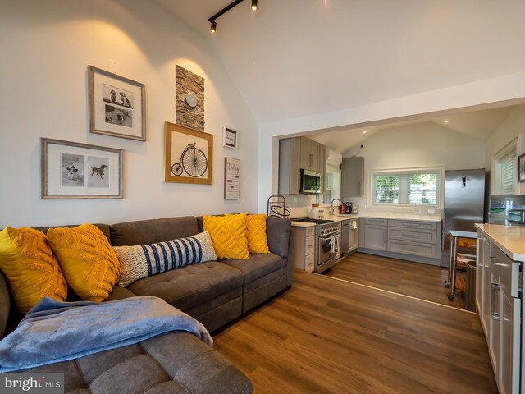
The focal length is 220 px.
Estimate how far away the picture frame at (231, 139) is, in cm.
314.6
